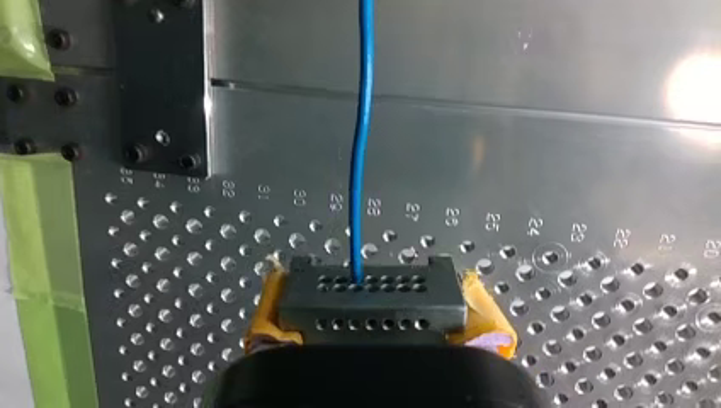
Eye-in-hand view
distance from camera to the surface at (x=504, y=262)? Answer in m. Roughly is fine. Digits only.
0.26
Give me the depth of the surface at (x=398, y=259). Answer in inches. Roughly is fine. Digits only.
11
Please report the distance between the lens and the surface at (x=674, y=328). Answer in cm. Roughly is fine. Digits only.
25
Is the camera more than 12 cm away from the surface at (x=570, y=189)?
yes
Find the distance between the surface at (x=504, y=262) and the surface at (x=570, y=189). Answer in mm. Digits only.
48
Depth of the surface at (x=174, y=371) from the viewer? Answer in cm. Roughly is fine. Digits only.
32
